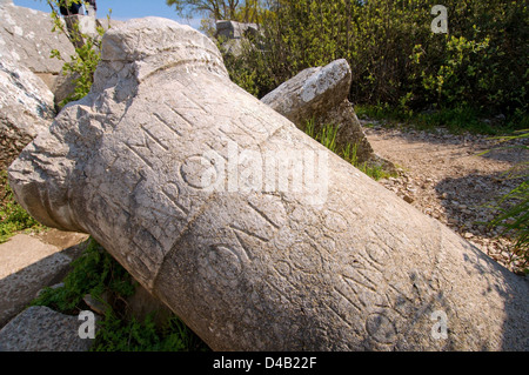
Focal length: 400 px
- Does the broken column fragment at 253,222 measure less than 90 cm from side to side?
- yes
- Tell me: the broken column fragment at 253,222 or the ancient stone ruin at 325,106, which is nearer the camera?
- The closer one is the broken column fragment.
